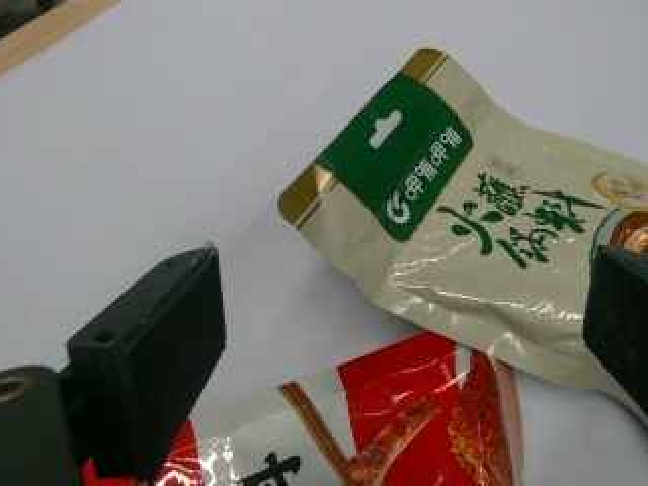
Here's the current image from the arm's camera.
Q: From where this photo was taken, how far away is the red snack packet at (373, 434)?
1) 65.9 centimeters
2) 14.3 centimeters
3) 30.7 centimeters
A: 2
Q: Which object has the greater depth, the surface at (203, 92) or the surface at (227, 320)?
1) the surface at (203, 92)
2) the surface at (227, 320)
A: 1
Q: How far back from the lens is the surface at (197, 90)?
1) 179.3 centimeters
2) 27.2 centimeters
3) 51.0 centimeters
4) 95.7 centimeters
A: 2
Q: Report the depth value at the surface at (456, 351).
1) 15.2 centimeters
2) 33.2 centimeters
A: 1
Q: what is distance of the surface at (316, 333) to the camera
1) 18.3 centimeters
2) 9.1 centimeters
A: 1
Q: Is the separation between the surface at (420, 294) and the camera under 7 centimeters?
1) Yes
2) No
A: 2
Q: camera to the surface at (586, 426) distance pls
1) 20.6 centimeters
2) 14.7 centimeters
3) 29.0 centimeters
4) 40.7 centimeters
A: 2
